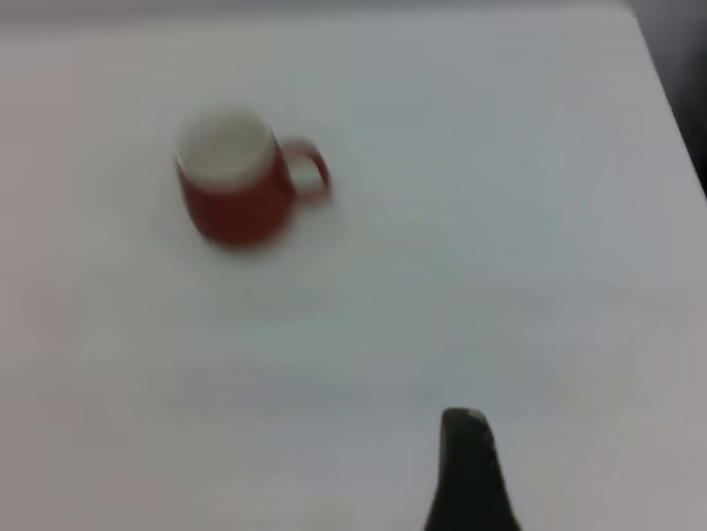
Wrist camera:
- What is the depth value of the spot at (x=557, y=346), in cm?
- Close to 49.8cm.
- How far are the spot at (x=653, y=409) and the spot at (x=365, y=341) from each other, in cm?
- roughly 20.7cm
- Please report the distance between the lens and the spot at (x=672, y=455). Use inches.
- Somewhere near 17.6in.
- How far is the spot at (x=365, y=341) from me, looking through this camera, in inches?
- Maybe 20.3in.
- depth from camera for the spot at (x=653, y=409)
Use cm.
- It's about 46.6cm away.
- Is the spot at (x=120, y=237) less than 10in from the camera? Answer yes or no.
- No
